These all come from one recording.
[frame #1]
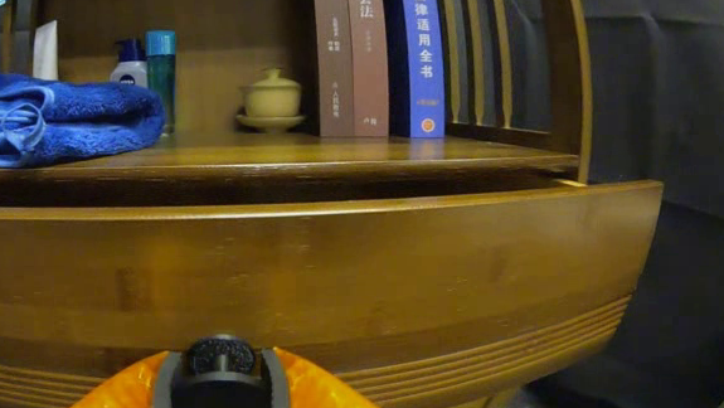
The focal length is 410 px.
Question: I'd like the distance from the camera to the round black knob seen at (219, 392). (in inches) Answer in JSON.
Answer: {"result_in": 4.2}

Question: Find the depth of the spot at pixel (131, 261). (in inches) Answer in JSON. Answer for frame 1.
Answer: {"result_in": 4.9}

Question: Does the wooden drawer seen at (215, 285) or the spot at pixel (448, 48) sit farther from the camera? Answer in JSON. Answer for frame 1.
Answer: {"result": "spot at pixel (448, 48)"}

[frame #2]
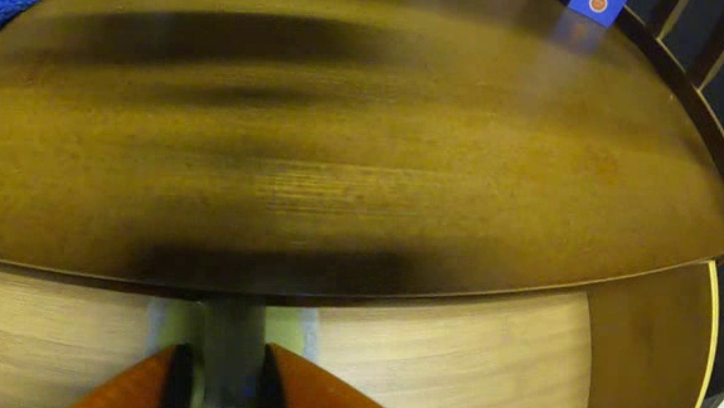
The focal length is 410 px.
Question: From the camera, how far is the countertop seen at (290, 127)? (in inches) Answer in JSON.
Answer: {"result_in": 3.8}

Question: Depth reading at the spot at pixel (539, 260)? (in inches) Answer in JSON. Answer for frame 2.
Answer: {"result_in": 3.9}

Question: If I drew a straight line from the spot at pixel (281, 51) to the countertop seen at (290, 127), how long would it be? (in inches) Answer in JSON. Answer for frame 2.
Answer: {"result_in": 1.3}

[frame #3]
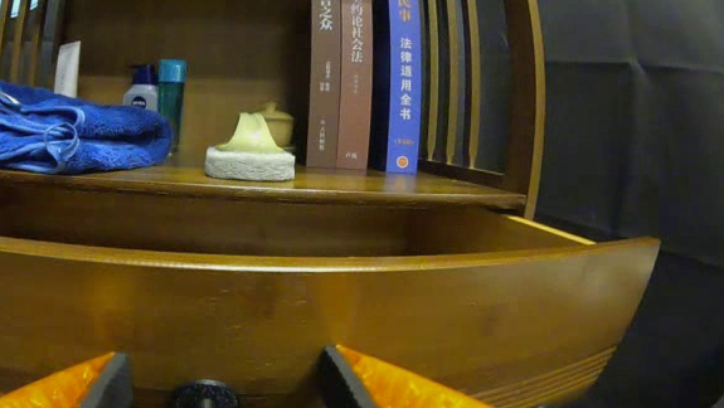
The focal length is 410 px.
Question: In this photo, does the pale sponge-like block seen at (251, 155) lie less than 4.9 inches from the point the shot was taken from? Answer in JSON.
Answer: {"result": false}

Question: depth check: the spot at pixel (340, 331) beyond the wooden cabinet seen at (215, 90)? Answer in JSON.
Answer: {"result": false}

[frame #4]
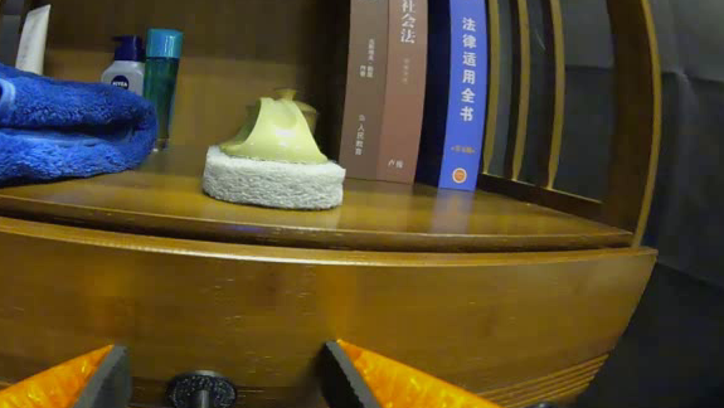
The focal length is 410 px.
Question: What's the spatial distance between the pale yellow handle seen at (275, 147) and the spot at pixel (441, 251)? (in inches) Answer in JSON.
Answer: {"result_in": 3.8}

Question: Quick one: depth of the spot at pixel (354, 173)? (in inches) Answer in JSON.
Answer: {"result_in": 14.4}

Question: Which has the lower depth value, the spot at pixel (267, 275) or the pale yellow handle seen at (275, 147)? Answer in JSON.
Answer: {"result": "spot at pixel (267, 275)"}

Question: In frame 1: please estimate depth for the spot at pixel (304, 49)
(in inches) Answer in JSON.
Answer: {"result_in": 21.6}

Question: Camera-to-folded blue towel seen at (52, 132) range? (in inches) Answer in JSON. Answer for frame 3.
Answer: {"result_in": 9.7}

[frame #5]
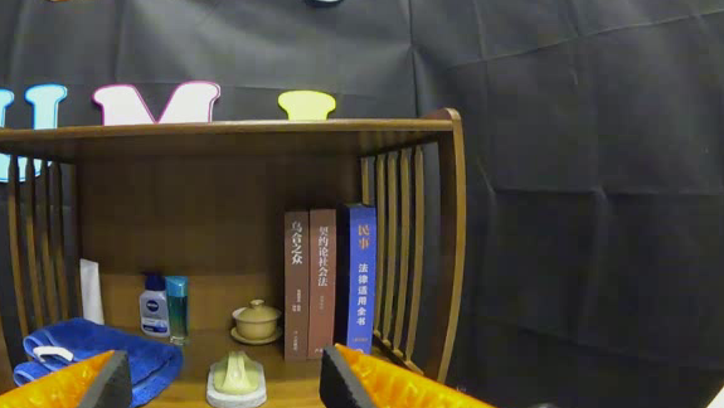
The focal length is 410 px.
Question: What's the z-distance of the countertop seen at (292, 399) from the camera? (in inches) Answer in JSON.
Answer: {"result_in": 19.0}

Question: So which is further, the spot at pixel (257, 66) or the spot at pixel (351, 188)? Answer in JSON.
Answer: {"result": "spot at pixel (257, 66)"}

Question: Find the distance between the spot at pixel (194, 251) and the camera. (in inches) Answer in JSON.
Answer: {"result_in": 28.1}

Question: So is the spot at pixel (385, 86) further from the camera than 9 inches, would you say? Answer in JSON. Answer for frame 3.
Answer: {"result": true}

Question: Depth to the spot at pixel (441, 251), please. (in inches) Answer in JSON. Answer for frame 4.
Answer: {"result_in": 7.0}

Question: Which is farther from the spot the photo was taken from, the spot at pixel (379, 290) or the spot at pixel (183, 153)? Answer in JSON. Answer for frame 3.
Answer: {"result": "spot at pixel (183, 153)"}

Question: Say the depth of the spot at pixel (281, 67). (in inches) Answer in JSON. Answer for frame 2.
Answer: {"result_in": 4.2}

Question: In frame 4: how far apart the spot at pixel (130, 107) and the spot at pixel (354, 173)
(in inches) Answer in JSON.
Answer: {"result_in": 7.9}

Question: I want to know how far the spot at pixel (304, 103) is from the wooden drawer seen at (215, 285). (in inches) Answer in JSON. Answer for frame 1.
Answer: {"result_in": 15.6}

